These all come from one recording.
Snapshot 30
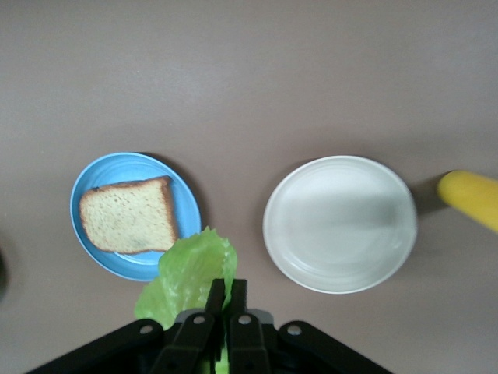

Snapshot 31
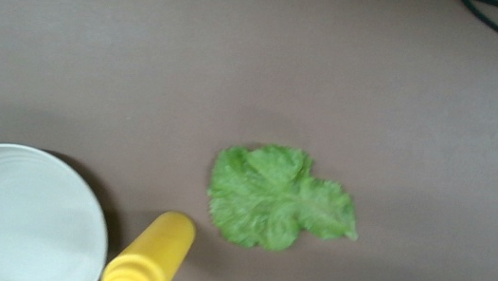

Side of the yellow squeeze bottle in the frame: left.
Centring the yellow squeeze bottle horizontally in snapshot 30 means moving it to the left.
